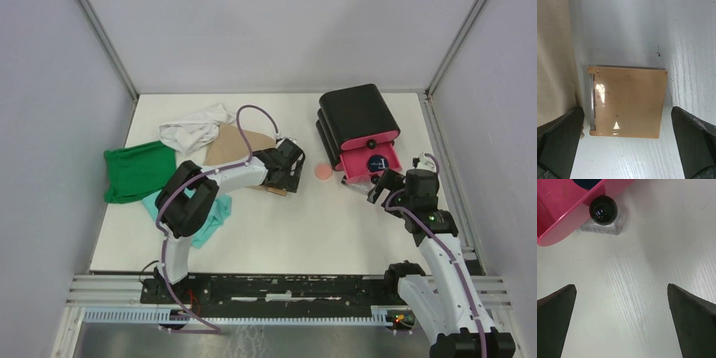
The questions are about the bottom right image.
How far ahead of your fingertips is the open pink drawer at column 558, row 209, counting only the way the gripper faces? 0.108 meters
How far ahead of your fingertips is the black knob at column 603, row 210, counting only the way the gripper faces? 0.068 meters
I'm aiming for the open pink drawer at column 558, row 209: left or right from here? left
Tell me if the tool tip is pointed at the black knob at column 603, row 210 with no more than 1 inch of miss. no
